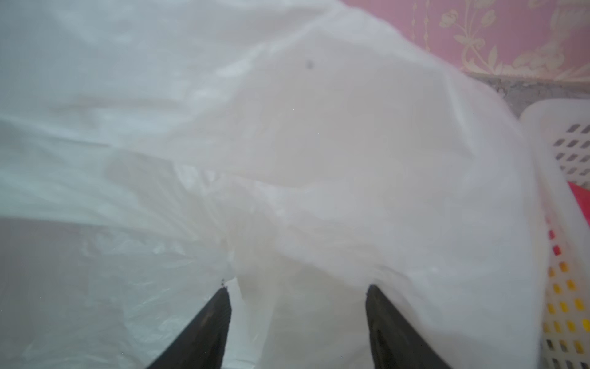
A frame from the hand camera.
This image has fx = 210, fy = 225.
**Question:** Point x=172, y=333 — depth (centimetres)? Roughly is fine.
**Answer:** 20 centimetres

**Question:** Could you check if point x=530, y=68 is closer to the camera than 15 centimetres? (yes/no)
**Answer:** no

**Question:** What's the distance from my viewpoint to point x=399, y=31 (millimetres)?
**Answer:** 368 millimetres

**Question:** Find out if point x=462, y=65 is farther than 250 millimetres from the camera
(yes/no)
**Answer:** yes

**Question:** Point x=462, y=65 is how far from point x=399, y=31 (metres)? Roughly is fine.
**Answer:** 0.13 metres

